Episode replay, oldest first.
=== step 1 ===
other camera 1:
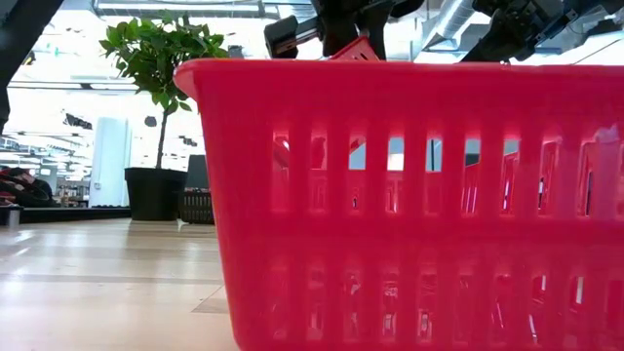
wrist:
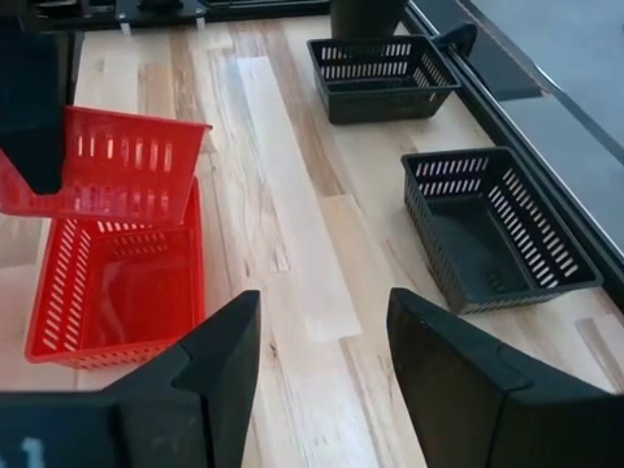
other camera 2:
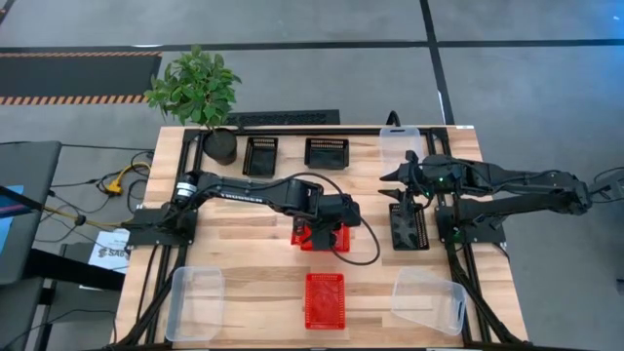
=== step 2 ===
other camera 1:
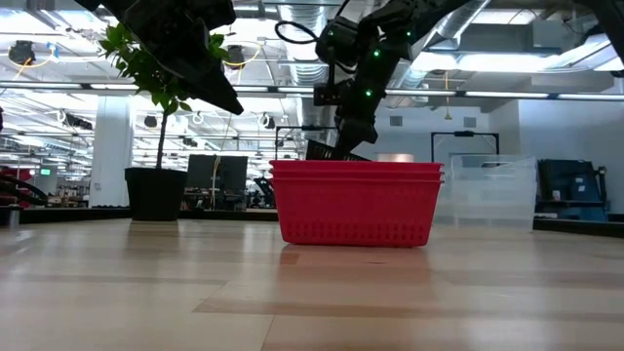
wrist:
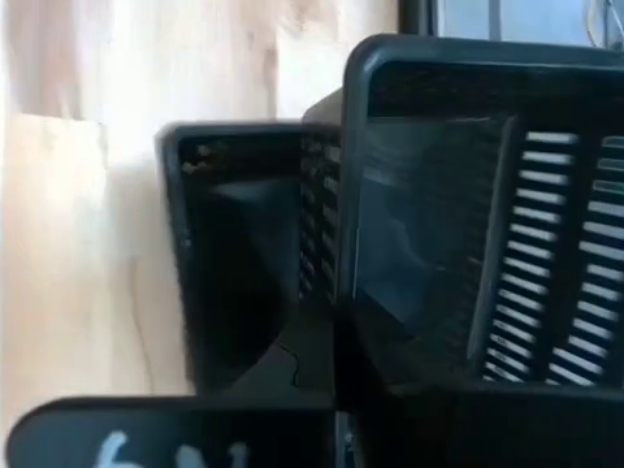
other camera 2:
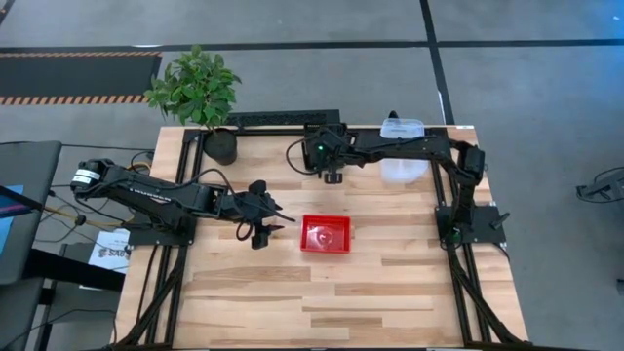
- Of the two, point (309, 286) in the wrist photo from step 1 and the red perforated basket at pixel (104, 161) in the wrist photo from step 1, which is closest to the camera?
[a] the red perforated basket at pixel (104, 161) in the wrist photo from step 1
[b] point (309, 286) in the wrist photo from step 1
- a
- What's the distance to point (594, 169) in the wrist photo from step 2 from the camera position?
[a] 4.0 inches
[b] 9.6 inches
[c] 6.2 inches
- c
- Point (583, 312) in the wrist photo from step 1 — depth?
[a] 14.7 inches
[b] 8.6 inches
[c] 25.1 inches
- a
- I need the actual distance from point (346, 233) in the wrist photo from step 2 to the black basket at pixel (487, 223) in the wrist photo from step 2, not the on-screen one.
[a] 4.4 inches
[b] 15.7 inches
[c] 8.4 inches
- a
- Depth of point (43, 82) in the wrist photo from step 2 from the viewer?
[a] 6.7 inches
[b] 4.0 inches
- a
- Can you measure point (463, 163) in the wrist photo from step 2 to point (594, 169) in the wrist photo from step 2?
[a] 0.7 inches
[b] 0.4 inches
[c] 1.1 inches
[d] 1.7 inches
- d
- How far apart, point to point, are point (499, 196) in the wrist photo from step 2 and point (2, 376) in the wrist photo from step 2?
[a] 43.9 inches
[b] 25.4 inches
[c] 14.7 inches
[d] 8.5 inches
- d
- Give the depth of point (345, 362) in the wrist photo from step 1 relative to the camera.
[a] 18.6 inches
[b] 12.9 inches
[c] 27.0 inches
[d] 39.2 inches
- b
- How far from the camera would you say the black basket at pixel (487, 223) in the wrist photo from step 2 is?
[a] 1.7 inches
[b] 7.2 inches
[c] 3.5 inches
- b
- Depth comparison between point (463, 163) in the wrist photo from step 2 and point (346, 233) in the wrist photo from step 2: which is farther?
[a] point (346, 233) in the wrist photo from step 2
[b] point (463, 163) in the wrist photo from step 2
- b
